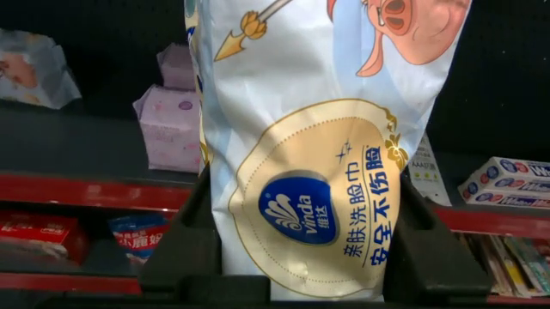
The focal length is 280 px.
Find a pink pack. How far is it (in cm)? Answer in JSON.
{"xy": [167, 107], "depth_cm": 38.4}
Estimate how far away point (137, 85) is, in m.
0.57
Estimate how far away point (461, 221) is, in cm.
45.6
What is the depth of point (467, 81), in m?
0.58
